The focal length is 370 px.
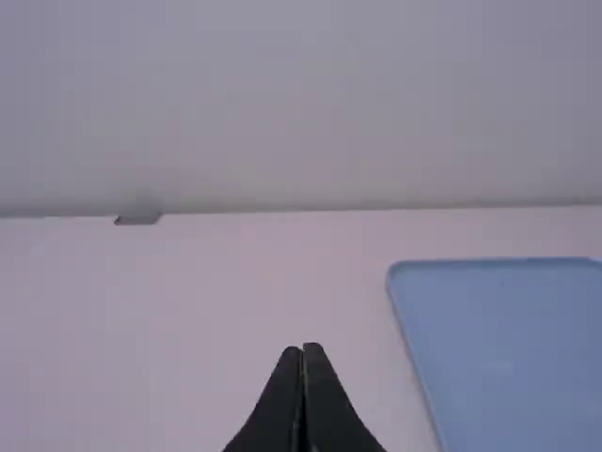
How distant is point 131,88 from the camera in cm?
51.3

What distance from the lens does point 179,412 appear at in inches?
11.48

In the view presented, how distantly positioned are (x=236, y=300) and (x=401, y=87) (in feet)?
1.21

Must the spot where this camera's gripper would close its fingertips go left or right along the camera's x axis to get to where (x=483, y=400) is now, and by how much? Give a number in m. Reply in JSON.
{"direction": "right", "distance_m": 0.147}

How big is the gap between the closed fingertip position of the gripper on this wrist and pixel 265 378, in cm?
24.5

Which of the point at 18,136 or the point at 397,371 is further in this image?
the point at 18,136

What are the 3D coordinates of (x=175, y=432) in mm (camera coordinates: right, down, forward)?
(-96, 153, 278)

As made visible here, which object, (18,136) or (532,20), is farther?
(18,136)

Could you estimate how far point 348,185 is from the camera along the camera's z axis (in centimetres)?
59.3

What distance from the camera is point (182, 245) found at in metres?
0.50

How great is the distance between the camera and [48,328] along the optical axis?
0.37 meters

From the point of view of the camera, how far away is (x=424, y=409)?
0.957ft

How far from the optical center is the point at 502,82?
52.0 centimetres

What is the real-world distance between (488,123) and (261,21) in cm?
35.9

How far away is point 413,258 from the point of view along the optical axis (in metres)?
0.47

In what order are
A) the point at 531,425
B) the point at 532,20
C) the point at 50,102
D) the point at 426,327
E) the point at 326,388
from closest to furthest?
the point at 326,388 → the point at 531,425 → the point at 426,327 → the point at 532,20 → the point at 50,102

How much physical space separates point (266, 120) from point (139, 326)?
0.33m

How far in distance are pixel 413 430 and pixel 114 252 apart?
1.353 ft

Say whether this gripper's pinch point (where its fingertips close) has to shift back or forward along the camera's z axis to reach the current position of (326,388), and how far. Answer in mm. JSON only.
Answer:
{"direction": "back", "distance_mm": 26}

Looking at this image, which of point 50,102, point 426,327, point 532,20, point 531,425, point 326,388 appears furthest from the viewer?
point 50,102

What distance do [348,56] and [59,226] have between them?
0.49 m

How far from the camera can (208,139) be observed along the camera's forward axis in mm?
551

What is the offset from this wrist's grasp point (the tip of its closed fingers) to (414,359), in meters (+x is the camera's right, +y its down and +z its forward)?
(0.100, 0.081, 0.235)

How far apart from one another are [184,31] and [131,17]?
0.07 metres

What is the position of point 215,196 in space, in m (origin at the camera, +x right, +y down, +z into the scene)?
(-0.139, -0.055, 0.596)

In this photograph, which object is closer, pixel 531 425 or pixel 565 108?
pixel 531 425

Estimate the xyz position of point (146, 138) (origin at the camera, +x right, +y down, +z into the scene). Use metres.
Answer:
(-0.233, -0.136, 0.548)
